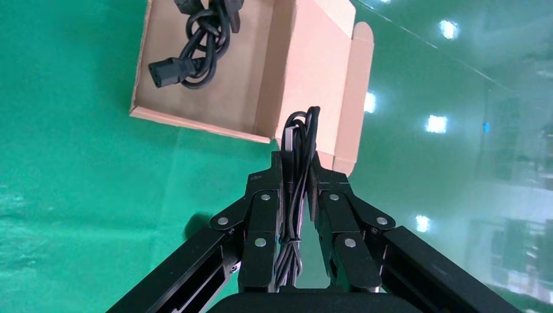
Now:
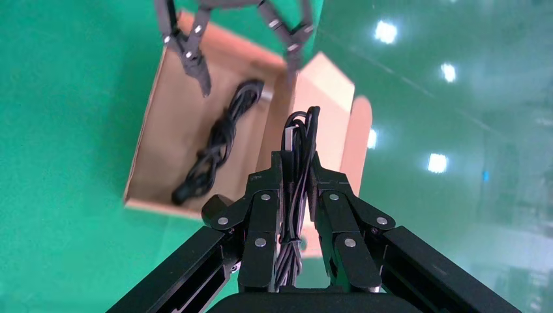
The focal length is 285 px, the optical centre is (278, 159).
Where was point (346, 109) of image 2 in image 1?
[347, 34]
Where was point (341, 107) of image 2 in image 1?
[342, 30]
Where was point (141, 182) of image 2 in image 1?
[147, 95]
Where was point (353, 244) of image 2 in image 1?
on the gripper
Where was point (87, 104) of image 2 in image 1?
[85, 10]
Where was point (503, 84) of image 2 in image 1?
[505, 35]
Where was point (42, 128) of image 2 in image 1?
[40, 31]
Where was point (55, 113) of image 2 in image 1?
[53, 17]
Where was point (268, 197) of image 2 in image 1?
on the gripper
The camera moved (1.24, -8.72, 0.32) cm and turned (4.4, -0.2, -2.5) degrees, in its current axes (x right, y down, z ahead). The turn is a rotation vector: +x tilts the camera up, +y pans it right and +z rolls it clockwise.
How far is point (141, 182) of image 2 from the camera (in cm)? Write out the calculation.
Match in image 1: (147, 95)
Lens distortion: small
Without the rotation = (147, 95) rotated by (-4.4, 0.2, 2.5) degrees = (153, 112)
Parallax in y = 112 - 182 = -70 px
Pixels from centre = 112 - 159 = -47 px
Depth = (focal length × move down - pixels from centre × move ahead) / parallax = (285 × (-8.72) - (-47) × 0.32) / (-70) = (-2485.2 - (-15.04)) / (-70) = -2470.16 / (-70) = 35.3 cm
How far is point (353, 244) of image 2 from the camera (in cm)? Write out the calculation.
Match in image 1: it moves with the camera, so can't triangulate
Depth by eye ≈ 8.9 cm
